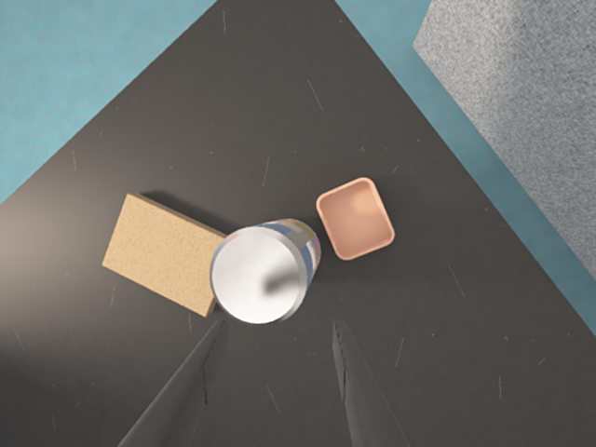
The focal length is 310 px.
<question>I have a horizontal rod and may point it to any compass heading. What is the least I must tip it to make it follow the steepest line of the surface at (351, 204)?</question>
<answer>0°</answer>
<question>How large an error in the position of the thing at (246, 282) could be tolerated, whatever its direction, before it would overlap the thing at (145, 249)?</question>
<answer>2 centimetres</answer>
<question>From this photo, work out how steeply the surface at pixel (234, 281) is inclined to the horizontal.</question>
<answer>0°</answer>
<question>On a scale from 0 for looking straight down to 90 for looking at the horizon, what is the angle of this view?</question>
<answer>9°</answer>
